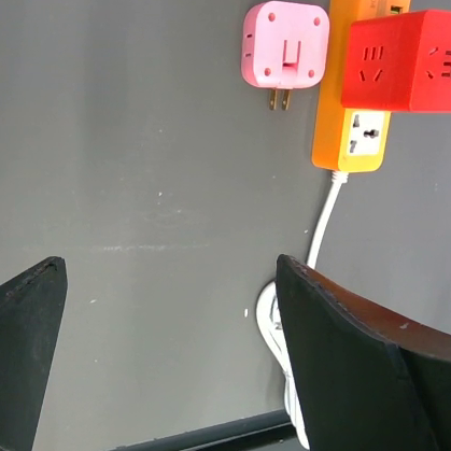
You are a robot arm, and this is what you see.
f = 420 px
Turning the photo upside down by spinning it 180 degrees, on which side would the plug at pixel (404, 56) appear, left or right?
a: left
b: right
a: left
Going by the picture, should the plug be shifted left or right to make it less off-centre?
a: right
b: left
b: left
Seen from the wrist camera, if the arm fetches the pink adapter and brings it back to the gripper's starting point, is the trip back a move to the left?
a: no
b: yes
b: yes
